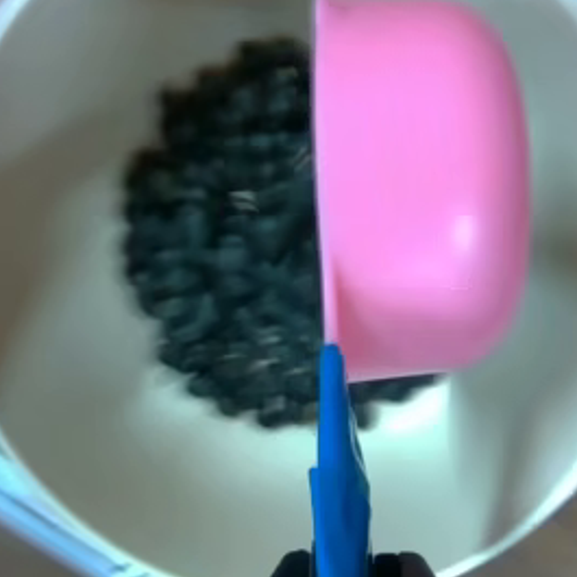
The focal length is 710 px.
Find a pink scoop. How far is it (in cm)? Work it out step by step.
Pixel: (414, 92)
Opposite edges: (316, 186), (528, 186)
Size in the image = 528 − 316 = 212 px
Actual size ≈ 4.0 cm
Distance = focal length × actual size ÷ size in the image = 710 × 4.0 ÷ 212 = 13.4 cm
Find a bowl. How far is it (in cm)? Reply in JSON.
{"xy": [173, 482], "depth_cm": 19.4}
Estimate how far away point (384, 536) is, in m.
0.183
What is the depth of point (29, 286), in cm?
18.7
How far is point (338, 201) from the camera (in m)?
0.128
